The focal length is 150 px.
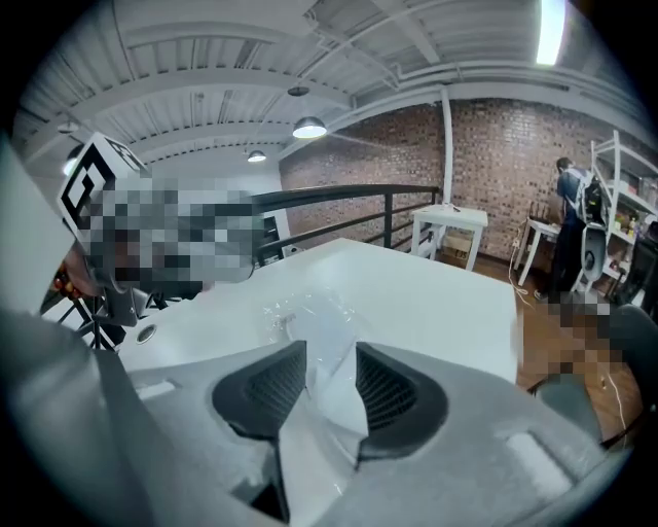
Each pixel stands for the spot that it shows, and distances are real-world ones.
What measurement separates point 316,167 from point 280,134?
4.475ft

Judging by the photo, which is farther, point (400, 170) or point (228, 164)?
point (228, 164)

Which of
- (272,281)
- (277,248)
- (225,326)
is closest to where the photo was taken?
(225,326)

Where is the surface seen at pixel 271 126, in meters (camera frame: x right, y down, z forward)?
(-1.516, -3.608, 3.040)

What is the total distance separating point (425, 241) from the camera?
7.072ft

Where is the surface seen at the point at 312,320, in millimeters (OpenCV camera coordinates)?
(-34, 97, 270)

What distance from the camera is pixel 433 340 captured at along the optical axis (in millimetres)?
199

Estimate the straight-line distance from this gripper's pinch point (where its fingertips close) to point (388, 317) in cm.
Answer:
18.8

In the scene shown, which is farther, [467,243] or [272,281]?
[467,243]

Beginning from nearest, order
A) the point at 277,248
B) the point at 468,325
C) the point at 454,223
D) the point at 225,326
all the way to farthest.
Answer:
the point at 468,325 → the point at 225,326 → the point at 277,248 → the point at 454,223

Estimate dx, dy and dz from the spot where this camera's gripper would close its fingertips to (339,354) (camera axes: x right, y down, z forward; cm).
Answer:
(1.9, 7.2, 9.7)

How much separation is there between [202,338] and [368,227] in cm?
351.1

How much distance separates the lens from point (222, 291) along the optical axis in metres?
0.372

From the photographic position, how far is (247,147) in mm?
4116

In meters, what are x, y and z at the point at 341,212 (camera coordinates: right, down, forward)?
(0.277, -1.385, 3.854)

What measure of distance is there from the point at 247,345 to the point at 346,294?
0.699 ft

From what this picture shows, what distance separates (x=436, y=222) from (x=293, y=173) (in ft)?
16.740

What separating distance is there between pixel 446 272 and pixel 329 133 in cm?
427.5

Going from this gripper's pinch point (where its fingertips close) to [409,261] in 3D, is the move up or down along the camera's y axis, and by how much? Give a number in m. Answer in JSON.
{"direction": "up", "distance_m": 0.067}

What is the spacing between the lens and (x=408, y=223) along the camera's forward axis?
160.0cm

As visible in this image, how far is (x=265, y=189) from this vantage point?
5245mm

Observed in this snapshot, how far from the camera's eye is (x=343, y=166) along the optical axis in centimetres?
321.5

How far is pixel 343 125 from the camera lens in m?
2.693

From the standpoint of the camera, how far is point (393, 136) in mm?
2170

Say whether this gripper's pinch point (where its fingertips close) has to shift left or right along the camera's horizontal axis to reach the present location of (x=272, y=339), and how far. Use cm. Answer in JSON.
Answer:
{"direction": "left", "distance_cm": 9.0}

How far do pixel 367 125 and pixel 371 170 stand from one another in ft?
3.087

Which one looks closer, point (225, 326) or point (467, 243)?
point (225, 326)
